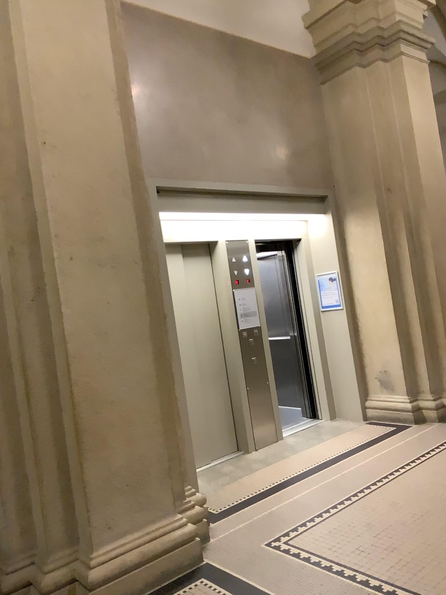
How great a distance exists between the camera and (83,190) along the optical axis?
289 cm

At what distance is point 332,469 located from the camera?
418cm

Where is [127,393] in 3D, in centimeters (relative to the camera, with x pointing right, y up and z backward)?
(-56, -60, -292)

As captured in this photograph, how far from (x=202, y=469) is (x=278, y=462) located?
713 mm

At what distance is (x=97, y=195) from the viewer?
2951 mm

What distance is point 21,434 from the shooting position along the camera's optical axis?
111 inches

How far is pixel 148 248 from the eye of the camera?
10.8 feet

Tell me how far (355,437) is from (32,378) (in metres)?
3.40

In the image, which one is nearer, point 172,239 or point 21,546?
point 21,546

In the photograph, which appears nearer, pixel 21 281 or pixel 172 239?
pixel 21 281

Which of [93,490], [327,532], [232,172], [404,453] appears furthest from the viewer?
[232,172]

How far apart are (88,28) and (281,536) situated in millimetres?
3415

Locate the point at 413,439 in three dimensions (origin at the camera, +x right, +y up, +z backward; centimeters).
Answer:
(181, -140, -466)

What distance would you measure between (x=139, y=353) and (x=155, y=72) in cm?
269

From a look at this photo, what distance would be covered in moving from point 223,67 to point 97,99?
232cm

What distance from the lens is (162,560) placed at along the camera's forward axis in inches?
112

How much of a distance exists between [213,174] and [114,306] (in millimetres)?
2203

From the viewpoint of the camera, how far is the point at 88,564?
266 cm

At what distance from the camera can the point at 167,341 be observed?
3.44 m

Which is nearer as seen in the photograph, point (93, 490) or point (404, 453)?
point (93, 490)

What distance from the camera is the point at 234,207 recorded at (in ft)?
16.1

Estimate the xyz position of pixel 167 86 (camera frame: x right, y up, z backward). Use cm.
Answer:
(-49, 185, -445)

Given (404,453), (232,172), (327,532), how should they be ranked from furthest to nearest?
(232,172) > (404,453) > (327,532)
